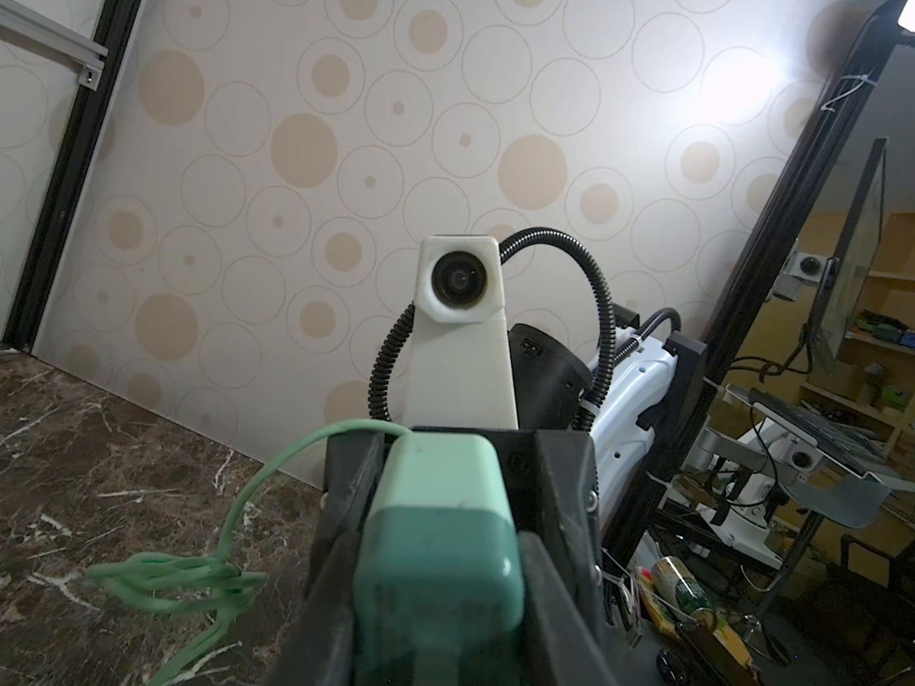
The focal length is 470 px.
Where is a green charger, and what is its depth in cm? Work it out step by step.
Pixel: (437, 580)
Edge pixels: (355, 570), (521, 570)
Size in pixels = 521 - 355 = 166 px
Physical size ≈ 2.6 cm
Depth = focal length × physical size / size in pixels = 470 × 2.6 / 166 = 7.4 cm
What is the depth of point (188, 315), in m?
0.759
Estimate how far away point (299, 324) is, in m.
0.756
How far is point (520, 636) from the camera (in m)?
0.075
